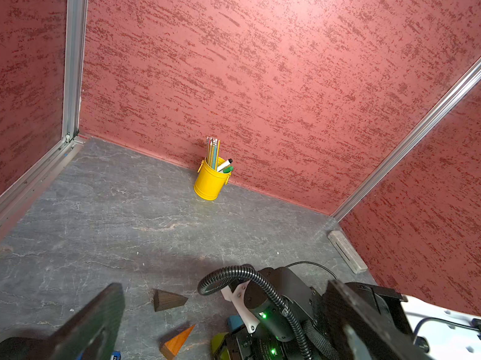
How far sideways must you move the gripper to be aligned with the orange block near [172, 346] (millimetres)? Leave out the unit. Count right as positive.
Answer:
-87
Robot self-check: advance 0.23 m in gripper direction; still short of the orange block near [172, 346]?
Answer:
nope
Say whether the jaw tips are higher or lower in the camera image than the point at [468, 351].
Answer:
higher
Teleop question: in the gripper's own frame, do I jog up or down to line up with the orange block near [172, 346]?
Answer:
down
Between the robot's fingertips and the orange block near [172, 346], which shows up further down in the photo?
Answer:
the orange block near [172, 346]
